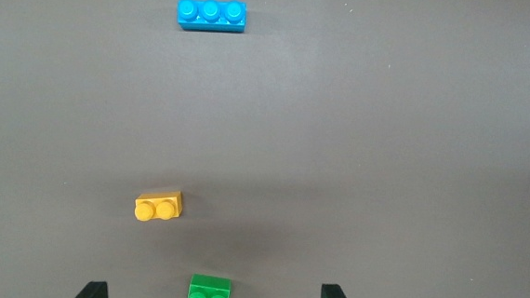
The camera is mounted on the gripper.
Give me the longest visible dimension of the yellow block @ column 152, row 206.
around 65 mm
